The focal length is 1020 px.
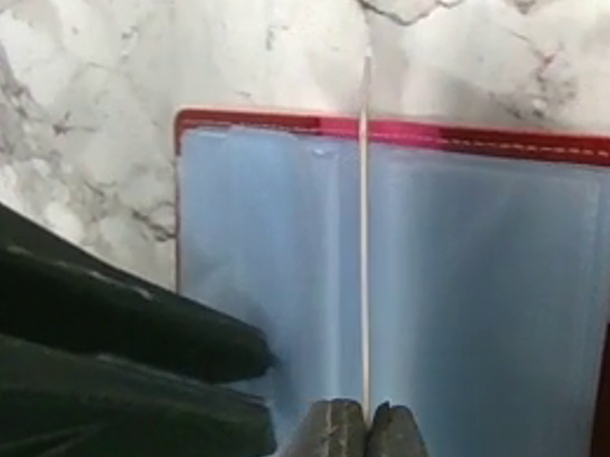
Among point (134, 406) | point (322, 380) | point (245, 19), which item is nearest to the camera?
point (134, 406)

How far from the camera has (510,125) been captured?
0.180m

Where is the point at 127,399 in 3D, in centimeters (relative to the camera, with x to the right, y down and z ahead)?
(-3.4, 3.3, 20.0)

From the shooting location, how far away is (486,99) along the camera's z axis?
0.184m

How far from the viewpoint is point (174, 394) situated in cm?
20.5

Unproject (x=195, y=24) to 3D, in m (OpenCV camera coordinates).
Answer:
(-0.027, -0.052, 0.268)

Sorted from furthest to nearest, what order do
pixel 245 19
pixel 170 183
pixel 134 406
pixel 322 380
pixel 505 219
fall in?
pixel 170 183
pixel 245 19
pixel 322 380
pixel 134 406
pixel 505 219

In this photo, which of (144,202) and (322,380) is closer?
(322,380)

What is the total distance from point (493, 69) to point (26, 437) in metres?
0.113

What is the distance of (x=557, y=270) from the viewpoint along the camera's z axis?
16.5 centimetres

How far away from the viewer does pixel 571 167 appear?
0.532ft

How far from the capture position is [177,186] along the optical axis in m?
0.269

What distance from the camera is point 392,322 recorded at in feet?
0.665

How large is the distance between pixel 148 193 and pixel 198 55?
1.93 inches

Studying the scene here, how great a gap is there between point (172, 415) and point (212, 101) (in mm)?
91

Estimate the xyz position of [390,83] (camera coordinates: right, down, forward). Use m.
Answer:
(0.018, -0.029, 0.206)

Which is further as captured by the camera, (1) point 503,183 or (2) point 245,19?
(2) point 245,19

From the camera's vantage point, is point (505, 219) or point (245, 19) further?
point (245, 19)

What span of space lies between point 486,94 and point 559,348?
0.160ft

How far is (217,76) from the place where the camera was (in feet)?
0.857

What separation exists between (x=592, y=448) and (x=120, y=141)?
0.188 m

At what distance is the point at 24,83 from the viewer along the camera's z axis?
0.368 m

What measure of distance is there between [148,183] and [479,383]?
144 millimetres
